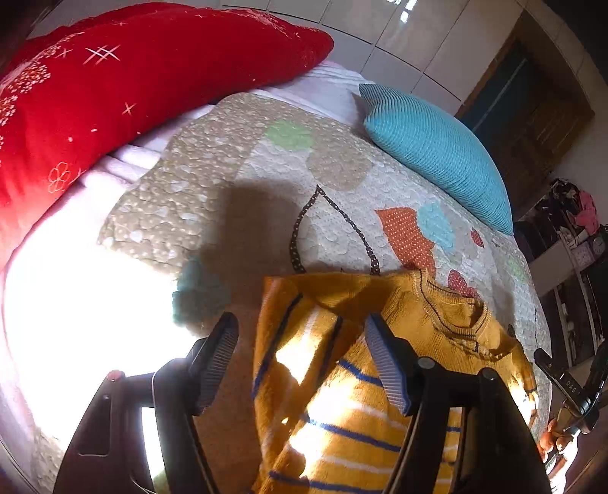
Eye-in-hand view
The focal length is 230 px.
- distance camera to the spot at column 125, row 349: 11.7 centimeters
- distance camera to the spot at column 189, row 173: 21.0 centimeters
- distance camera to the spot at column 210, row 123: 26.1 centimeters
